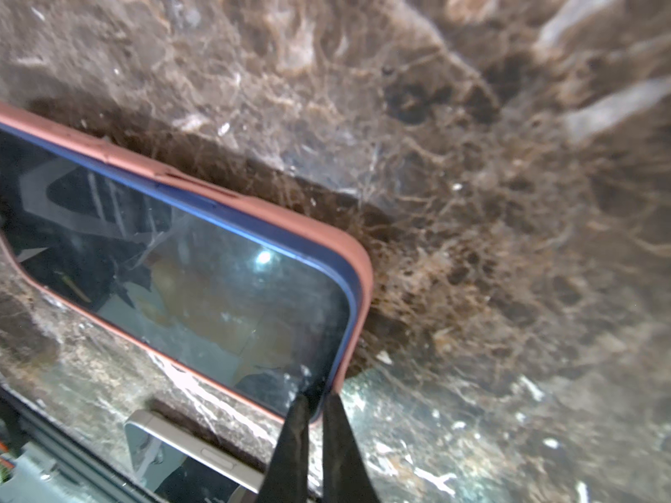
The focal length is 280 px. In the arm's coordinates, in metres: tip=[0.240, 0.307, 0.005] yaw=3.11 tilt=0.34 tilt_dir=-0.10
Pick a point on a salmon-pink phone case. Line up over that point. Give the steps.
Salmon-pink phone case: pixel (22, 121)
Where the gripper would land: (323, 383)
Error right in the image ≈ -0.090 m
Error up in the image ≈ 0.082 m
Image right, in the arm's axes = (cos(yaw), sin(yaw)) = (cos(3.11), sin(3.11)) = (-1.000, 0.032)
Image up, in the arm's axes = (-sin(yaw), cos(yaw)) = (-0.032, -1.000)
Move = error right × image right + error up × image up = -0.090 × (-1.000, 0.032) + 0.082 × (-0.032, -1.000) = (0.087, -0.085) m
New position = tip + move = (0.240, 0.307) + (0.087, -0.085) = (0.327, 0.222) m
Distance to move = √(0.087² + (-0.085)²) = 0.122 m
Lined up before moving (within 0.02 m)? 0.122 ≥ 0.02, so no
